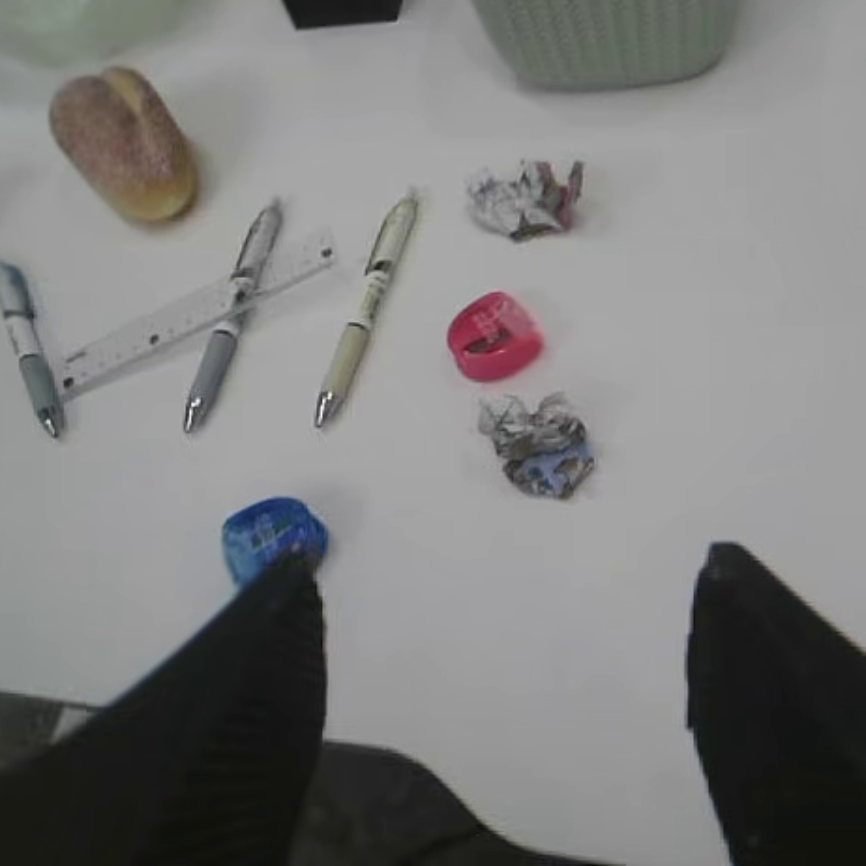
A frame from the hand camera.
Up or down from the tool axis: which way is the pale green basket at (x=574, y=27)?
Up.
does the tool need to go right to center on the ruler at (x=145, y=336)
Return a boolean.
False
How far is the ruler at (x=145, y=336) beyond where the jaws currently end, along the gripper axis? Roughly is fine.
34 cm.
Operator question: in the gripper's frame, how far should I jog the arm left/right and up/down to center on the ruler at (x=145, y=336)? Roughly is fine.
Left: 18 cm, down: 10 cm.
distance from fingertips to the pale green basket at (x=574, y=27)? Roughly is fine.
40 cm.
